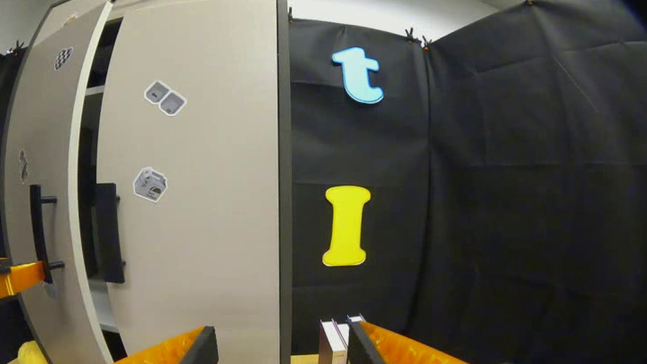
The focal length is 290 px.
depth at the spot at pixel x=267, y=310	34.1 cm
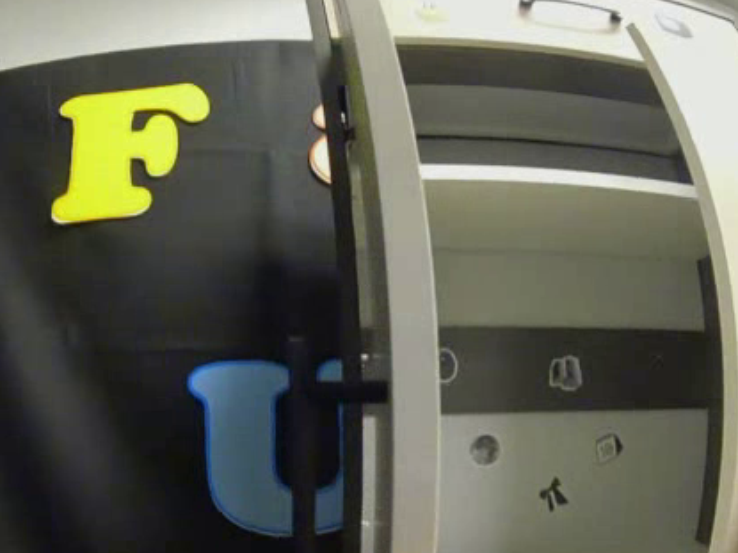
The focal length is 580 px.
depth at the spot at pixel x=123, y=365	82.4 cm
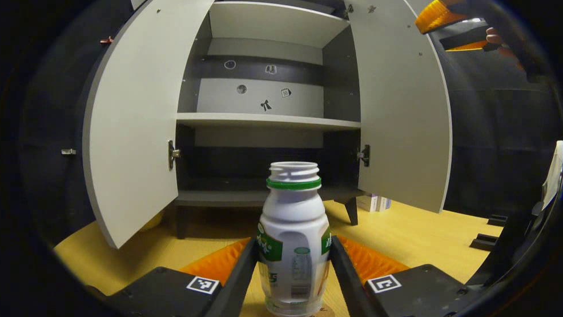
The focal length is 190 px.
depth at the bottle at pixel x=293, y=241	10.9 cm
